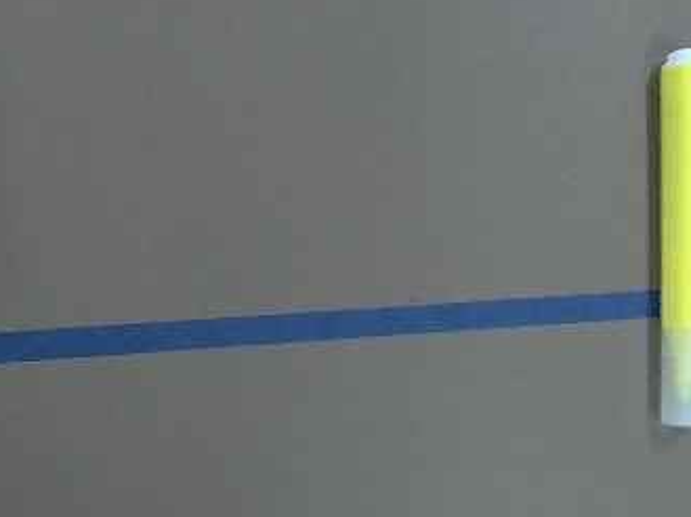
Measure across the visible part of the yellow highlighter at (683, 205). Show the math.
Physical size ≈ 12.9 cm
Opposite edges: (683, 49), (683, 425)
Size in pixels = 425 - 49 = 376 px
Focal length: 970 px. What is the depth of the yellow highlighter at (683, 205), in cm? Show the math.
Distance from the camera = focal length × physical size / size in pixels = 970 × 12.9 / 376 = 33.3 cm
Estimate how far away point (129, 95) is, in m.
0.305
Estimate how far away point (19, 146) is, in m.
0.301
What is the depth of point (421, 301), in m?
0.326
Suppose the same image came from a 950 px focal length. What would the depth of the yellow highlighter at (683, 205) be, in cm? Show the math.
Distance from the camera = focal length × physical size / size in pixels = 950 × 12.9 / 376 = 32.6 cm
